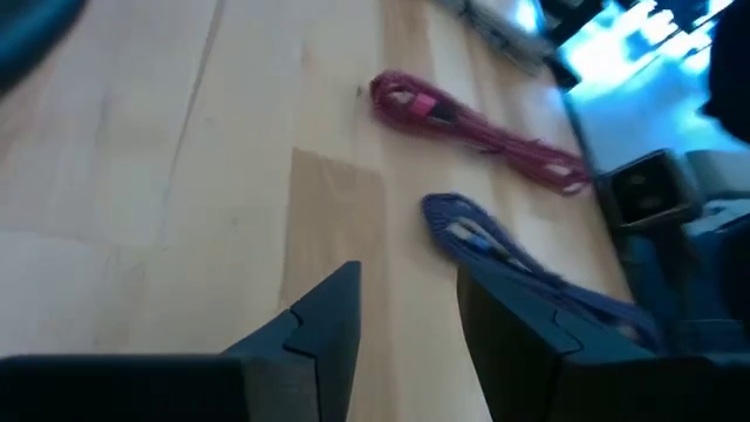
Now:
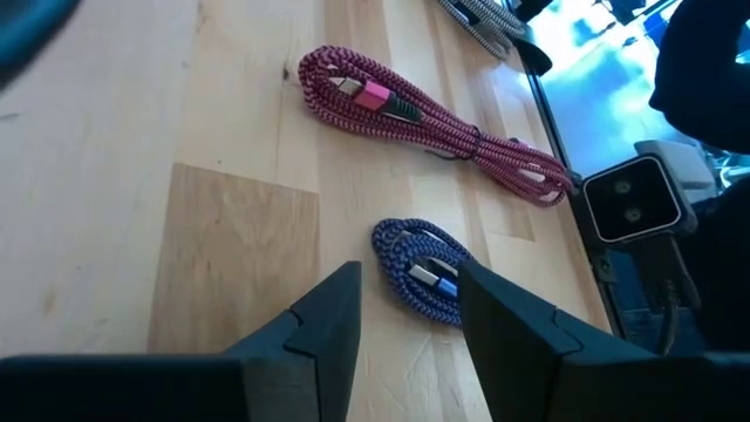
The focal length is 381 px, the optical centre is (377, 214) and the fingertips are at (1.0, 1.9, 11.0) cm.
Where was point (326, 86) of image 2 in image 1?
[388, 98]
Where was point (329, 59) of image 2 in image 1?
[391, 79]
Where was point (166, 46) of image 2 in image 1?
[284, 74]
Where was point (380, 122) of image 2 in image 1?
[428, 124]
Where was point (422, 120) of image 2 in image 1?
[460, 122]
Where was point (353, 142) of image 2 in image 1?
[408, 138]
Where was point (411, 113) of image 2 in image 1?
[452, 117]
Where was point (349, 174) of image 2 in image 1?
[405, 160]
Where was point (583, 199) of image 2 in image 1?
[607, 190]
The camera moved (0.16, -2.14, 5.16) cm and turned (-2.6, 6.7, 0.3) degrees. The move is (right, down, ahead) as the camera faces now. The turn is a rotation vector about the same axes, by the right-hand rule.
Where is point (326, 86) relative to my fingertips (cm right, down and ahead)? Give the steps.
Match in image 1: (388, 98)
Lens distortion: small
Corrected for the turn = (388, 98) rotated by (2.6, -6.7, -0.3) degrees = (343, 78)
Disparity in x = 343 - 326 = 17 px
Pixels from centre = 343 - 377 = -34 px
Depth = (focal length · move right - pixels from centre · move ahead) / disparity = (381 · 0.16 - (-34) · 5.16) / 17 = (60.96 - (-175.44)) / 17 = 236.4 / 17 = 13.9 cm
Right of the camera = (x - centre x) · depth / focal length = (326 - 377) · 13.9 / 381 = -1.9 cm
Down from the camera = (y - centre y) · depth / focal length = (86 - 214) · 13.9 / 381 = -4.7 cm
Offset = (right, down, depth) - fingertips = (-1.9, -4.7, 13.9) - (1.0, 1.9, 11.0) = (-2.9, -6.6, 2.9) cm
Would closing now pinch that exact spot? no
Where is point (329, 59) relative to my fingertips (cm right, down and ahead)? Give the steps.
Match in image 1: (391, 79)
Lens distortion: small
Corrected for the turn = (391, 79) rotated by (2.6, -6.7, -0.3) degrees = (345, 59)
Disparity in x = 345 - 329 = 16 px
Pixels from centre = 345 - 377 = -32 px
Depth = (focal length · move right - pixels from centre · move ahead) / disparity = (381 · 0.16 - (-32) · 5.16) / 16 = (60.96 - (-165.12)) / 16 = 226.08 / 16 = 14.1 cm
Right of the camera = (x - centre x) · depth / focal length = (329 - 377) · 14.1 / 381 = -1.8 cm
Down from the camera = (y - centre y) · depth / focal length = (59 - 214) · 14.1 / 381 = -5.7 cm
Offset = (right, down, depth) - fingertips = (-1.8, -5.7, 14.1) - (1.0, 1.9, 11.0) = (-2.8, -7.6, 3.1) cm
Would closing now pinch that exact spot? no
